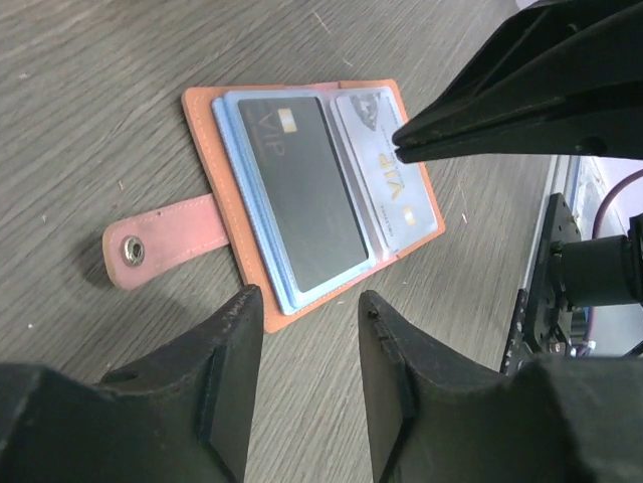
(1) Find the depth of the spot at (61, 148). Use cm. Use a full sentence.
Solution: Seen from the camera, the spot at (61, 148) lies at a depth of 13.9 centimetres.
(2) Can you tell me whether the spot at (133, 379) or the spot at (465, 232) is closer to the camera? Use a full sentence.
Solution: Weighing the spot at (133, 379) against the spot at (465, 232) for camera distance, the nearer is the spot at (133, 379).
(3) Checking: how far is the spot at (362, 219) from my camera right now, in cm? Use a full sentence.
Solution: From the lens, the spot at (362, 219) is about 22.5 centimetres away.
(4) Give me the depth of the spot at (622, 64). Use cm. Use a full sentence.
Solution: Measured from the camera, the spot at (622, 64) is 13.1 centimetres away.
